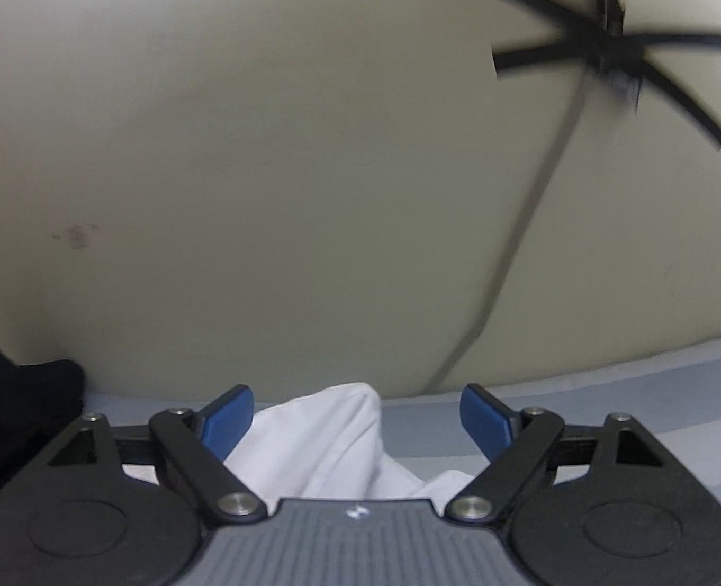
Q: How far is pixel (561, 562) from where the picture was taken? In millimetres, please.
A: 40 mm.
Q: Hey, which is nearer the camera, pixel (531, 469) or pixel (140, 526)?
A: Pixel (140, 526).
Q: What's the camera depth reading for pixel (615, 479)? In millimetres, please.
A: 56 mm.
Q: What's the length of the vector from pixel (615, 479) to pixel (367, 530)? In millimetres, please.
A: 47 mm.
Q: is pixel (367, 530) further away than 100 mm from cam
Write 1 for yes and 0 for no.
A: 0
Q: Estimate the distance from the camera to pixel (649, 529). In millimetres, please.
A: 41 mm.
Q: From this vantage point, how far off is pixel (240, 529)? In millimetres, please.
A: 51 mm.
